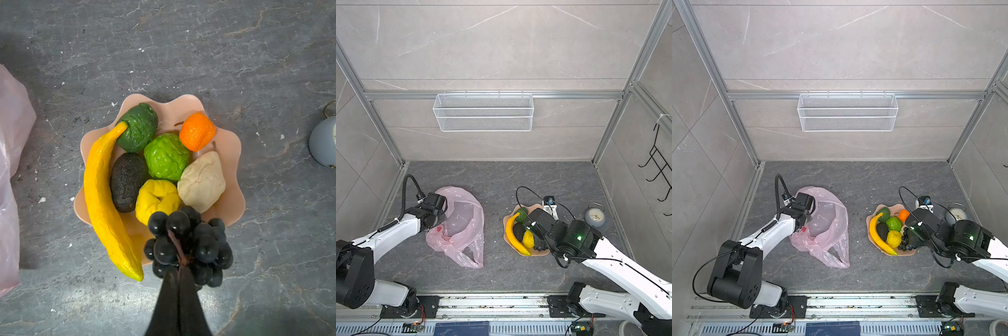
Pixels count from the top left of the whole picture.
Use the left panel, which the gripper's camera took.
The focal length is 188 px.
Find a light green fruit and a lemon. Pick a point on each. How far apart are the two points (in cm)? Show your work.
Light green fruit: at (166, 157), depth ≈ 27.7 cm
Lemon: at (155, 198), depth ≈ 26.3 cm
Gap in the image plane ≈ 5.6 cm
Depth gap = 27.7 − 26.3 = 1.4 cm
Distance = √(gap in the image plane² + depth gap²) = √(5.6² + 1.4²) = 5.8 cm
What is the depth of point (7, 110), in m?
0.28
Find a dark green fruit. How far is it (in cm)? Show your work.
Location: (139, 126)
Edge pixels: (119, 146), (153, 110)
Span in the image = √((153 − 119)² + (146 − 110)²) = 50 px
Physical span ≈ 7.2 cm
Distance from the camera = focal length × physical span ÷ span in the image = 188 × 7.2 ÷ 50 = 27.1 cm
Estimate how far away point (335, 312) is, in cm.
30.1
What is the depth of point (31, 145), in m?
0.35
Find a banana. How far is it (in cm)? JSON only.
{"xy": [102, 198], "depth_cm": 26.0}
